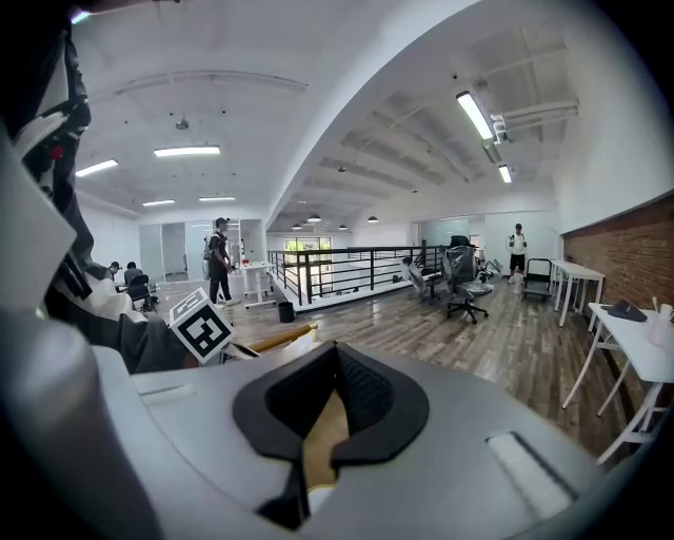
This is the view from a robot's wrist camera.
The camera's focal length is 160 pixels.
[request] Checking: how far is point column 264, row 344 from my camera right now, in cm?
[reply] The depth is 39.6 centimetres.
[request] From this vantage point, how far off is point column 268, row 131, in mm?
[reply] About 2629 millimetres from the camera.
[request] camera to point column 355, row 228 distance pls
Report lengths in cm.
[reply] Roughly 578.1 centimetres.
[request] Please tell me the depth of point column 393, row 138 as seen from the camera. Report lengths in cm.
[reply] It's about 296.3 centimetres away.
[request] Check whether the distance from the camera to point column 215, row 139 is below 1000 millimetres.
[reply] no
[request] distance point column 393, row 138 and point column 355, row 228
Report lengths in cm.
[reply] Around 326.6 centimetres.
